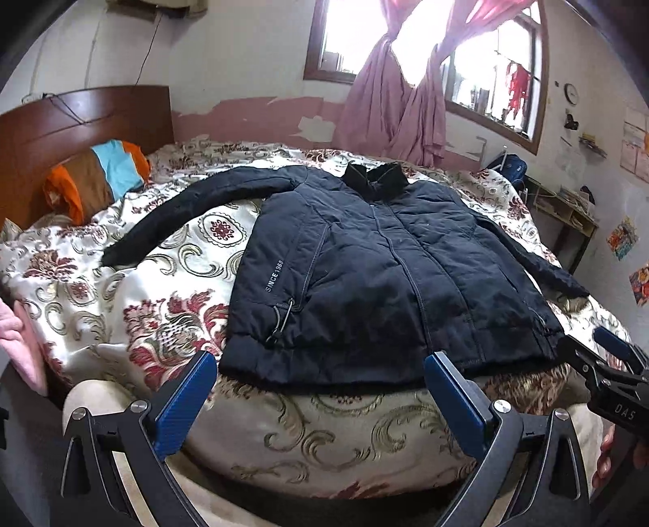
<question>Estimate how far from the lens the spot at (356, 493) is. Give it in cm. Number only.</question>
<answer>20.7</answer>
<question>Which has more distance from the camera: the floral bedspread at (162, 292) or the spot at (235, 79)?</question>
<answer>spot at (235, 79)</answer>
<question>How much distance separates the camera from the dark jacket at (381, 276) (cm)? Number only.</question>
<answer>29.0</answer>
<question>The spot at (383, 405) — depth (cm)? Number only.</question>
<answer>24.4</answer>
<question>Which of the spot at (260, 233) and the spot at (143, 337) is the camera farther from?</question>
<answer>spot at (260, 233)</answer>
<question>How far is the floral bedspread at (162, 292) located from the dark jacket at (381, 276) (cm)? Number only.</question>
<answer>26.7</answer>
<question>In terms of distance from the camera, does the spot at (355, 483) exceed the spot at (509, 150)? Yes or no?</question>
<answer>No</answer>
